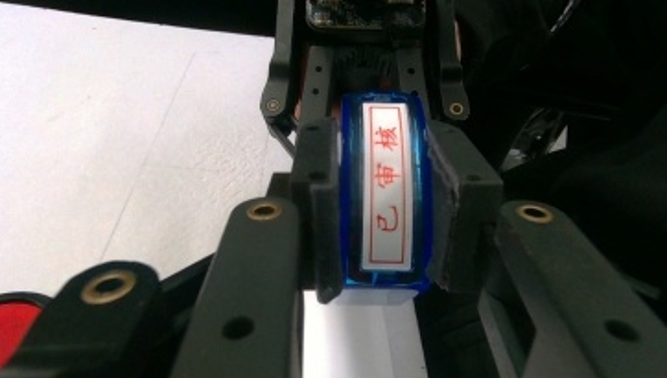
farther from camera: pixel (362, 229) or pixel (474, 30)?
Answer: Pixel (474, 30).
Distance to pixel (89, 159) exceeds distance to pixel (332, 353) by how much in centimetres?
Answer: 8.2 centimeters.
Measure pixel (362, 229) to pixel (373, 218), straight line. Answer in centimetres.
Answer: 0.4 centimeters.
What's the camera depth reading for pixel (247, 233) in centimetres?
Answer: 7.4 centimeters.
Which of pixel (373, 218) and pixel (502, 220) is at the front, depth-wise?
Answer: Pixel (502, 220).
How much distance lies between pixel (474, 30) and pixel (502, 220), point to point in centimetres?
Answer: 24.7 centimeters.
